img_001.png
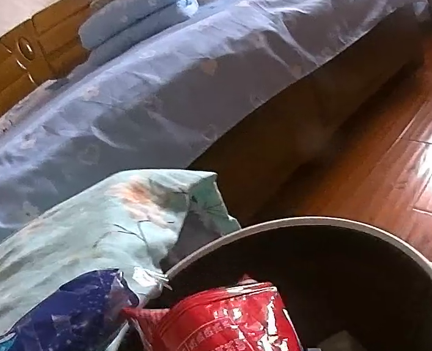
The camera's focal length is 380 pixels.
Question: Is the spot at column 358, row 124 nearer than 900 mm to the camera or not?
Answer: No

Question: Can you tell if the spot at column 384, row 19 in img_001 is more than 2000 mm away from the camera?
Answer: No

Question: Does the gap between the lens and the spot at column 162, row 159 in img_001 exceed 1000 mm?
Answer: No

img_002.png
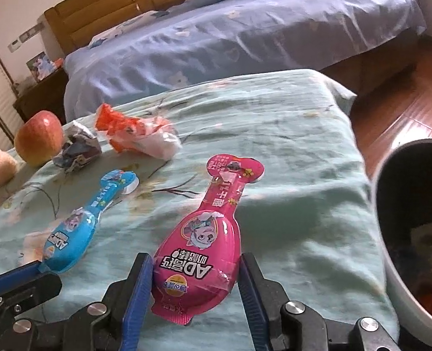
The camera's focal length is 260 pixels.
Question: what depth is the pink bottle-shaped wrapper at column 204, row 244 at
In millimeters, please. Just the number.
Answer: 118

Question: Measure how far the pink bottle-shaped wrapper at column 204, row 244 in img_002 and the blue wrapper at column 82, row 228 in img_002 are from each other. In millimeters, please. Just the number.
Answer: 97

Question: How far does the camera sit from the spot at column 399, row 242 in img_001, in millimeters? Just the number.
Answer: 183

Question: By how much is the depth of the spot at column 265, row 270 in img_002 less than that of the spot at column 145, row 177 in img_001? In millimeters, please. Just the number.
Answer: 244

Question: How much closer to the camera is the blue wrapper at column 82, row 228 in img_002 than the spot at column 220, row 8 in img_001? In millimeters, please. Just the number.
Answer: 1295

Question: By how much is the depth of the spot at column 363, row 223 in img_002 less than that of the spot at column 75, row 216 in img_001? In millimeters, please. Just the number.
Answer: 214

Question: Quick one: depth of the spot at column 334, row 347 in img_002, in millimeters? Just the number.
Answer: 63

